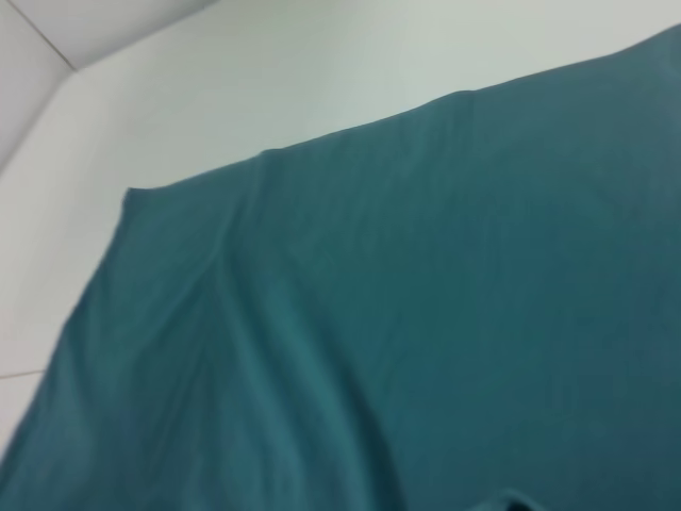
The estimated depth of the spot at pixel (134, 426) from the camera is 19 inches.
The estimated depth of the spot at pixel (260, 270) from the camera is 20 inches.
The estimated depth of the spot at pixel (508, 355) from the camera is 14 inches.
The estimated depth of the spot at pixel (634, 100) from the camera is 16 inches.
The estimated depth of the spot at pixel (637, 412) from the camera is 12 inches.
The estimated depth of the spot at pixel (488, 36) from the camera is 21 inches.
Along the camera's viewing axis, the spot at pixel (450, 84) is 21 inches out.
